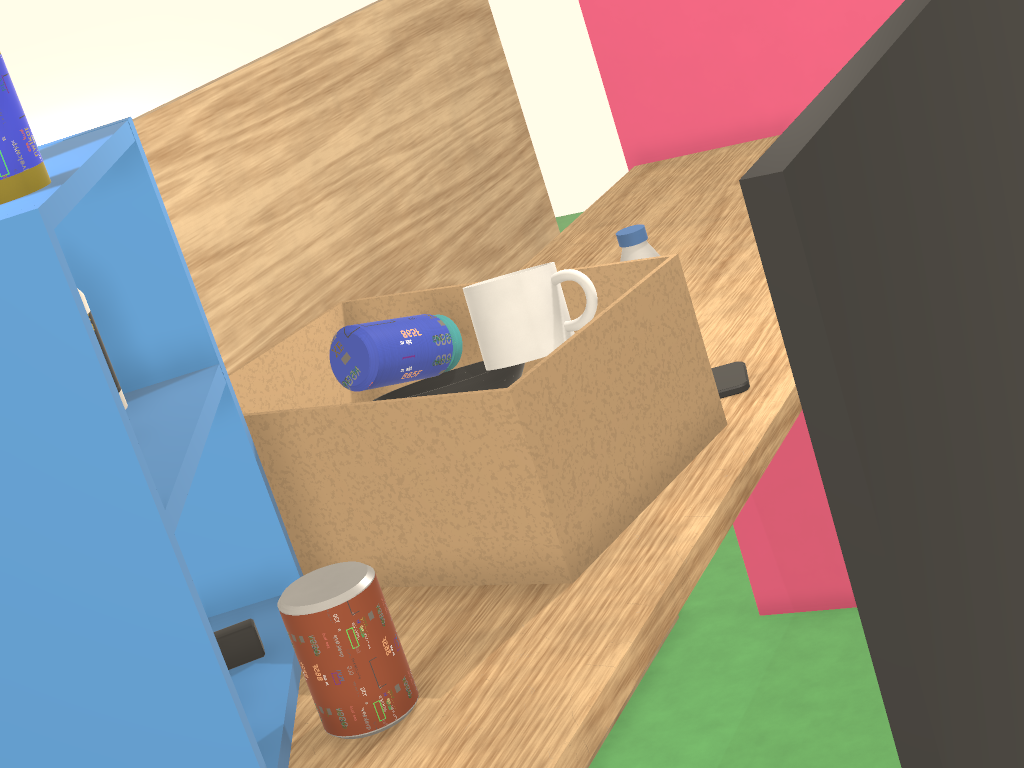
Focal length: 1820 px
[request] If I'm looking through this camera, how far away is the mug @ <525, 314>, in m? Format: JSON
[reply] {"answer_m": 1.60}
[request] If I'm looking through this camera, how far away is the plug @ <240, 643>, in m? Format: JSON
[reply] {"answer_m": 1.45}
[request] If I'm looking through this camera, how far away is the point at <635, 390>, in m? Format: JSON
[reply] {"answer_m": 1.56}
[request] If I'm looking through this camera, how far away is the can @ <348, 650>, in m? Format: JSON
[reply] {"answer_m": 1.29}
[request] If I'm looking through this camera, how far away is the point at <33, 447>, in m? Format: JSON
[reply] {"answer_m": 1.15}
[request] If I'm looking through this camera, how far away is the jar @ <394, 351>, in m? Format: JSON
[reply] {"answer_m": 1.68}
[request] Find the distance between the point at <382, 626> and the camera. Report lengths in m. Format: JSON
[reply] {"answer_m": 1.30}
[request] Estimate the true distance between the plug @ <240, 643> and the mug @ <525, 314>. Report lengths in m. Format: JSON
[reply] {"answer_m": 0.38}
